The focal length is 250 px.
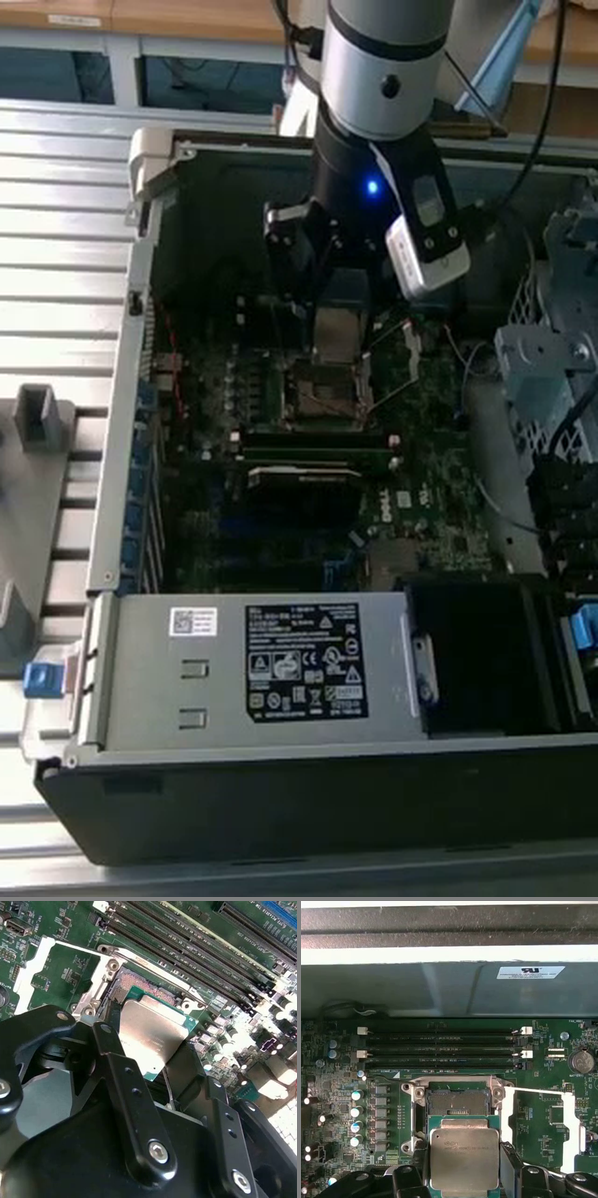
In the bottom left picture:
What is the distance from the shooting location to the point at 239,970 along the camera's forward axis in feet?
0.655

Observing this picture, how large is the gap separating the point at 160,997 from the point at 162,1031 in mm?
71

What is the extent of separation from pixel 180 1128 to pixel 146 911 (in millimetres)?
153

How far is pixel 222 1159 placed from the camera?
7.4 centimetres

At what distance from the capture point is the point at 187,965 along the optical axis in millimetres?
197

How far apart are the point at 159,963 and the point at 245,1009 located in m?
0.081

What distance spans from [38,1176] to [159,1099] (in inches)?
9.24

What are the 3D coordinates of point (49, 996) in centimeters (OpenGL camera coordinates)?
(-8.5, 4.6, -20.5)

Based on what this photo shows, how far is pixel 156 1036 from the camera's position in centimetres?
14.9

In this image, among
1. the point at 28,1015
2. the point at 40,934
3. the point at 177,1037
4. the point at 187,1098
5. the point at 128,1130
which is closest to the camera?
the point at 128,1130

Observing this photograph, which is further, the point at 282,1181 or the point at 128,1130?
the point at 282,1181

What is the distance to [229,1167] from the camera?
7.2 cm

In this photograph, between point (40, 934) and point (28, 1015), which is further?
point (40, 934)

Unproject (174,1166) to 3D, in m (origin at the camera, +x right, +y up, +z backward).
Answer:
(0.006, -0.029, -0.062)

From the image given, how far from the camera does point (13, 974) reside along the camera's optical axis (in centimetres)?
19.3

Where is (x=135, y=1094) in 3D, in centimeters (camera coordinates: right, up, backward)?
(-0.4, -1.5, -7.8)

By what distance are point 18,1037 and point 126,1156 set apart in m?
0.051

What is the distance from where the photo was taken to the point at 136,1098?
7.6 centimetres

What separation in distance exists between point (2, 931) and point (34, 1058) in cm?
13.8

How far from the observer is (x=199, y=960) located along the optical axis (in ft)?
0.636

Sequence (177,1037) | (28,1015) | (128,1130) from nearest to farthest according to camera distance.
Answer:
(128,1130) < (28,1015) < (177,1037)

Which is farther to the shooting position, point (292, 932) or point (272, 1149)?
point (292, 932)

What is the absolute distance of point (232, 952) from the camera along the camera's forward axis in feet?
0.627
